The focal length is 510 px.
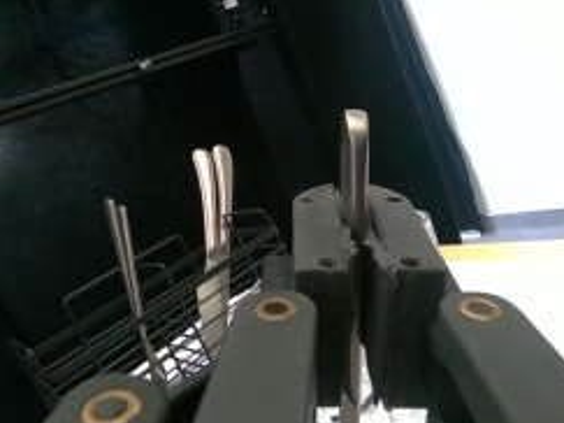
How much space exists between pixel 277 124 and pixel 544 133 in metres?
0.935

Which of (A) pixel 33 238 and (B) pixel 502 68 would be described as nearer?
(A) pixel 33 238

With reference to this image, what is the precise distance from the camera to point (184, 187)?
1413 millimetres

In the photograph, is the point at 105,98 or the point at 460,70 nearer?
the point at 105,98

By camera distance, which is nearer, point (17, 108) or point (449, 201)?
point (17, 108)

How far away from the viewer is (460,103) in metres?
1.885

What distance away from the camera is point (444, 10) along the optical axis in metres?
1.763

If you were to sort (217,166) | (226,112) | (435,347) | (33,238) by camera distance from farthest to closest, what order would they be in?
1. (226,112)
2. (33,238)
3. (217,166)
4. (435,347)

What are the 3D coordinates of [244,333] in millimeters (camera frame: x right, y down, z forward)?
(-5, 16, 69)

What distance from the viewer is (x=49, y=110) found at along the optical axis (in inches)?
47.24

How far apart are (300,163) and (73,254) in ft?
2.465

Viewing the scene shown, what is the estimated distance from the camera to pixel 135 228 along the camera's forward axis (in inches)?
51.95

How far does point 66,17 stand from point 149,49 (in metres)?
0.215

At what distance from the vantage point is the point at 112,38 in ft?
4.306

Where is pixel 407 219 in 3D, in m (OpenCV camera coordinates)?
(0.024, 0.002, 0.095)

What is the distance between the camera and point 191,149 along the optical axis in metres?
1.433

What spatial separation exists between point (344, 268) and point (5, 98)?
1.284 m

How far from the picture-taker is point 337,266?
8.4cm

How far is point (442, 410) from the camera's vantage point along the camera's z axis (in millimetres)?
75

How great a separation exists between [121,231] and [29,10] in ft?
3.440

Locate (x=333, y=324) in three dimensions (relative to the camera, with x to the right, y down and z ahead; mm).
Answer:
(9, 19, 84)

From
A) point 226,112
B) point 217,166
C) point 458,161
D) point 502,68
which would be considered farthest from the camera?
point 458,161

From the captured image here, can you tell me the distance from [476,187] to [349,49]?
872mm
